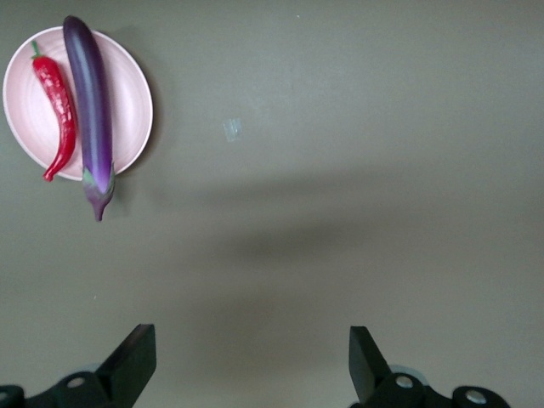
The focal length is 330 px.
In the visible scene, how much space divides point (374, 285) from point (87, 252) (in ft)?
1.489

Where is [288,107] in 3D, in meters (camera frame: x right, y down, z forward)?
(0.019, -0.141, 0.462)

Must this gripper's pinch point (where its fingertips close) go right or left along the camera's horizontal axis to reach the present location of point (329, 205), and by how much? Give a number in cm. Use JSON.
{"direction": "right", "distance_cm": 9.2}

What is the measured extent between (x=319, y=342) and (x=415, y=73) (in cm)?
43.4

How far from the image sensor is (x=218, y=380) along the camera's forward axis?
55.9 centimetres

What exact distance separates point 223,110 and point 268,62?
0.297ft

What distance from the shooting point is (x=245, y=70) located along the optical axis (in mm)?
452

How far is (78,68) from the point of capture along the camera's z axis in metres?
0.400

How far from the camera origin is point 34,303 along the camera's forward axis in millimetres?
531

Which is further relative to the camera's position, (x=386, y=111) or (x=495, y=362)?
(x=495, y=362)

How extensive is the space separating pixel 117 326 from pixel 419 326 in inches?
19.49

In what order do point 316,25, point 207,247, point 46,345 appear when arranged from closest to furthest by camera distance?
point 316,25, point 207,247, point 46,345

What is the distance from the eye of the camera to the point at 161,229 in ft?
1.647

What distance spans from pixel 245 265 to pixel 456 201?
0.334 m

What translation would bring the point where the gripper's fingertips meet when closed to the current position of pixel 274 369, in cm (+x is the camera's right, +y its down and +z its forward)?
(0.9, 21.1, 39.0)

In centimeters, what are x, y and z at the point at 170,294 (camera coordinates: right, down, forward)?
(-16.7, 13.9, 52.5)

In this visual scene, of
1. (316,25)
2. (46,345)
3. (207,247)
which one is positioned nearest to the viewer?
(316,25)

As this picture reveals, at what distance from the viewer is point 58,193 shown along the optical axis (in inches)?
19.38

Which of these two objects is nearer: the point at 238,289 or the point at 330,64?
the point at 330,64

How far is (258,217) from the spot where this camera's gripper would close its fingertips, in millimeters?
336

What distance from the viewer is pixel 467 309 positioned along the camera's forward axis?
20.76 inches

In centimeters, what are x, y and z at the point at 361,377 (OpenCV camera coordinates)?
(3.4, 6.6, 12.7)

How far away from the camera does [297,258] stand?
0.511m

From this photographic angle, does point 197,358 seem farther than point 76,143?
Yes

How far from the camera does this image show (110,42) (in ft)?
1.383

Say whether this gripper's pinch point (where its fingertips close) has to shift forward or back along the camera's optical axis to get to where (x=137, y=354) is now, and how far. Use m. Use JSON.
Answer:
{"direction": "back", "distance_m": 0.035}

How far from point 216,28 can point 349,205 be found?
30.9cm
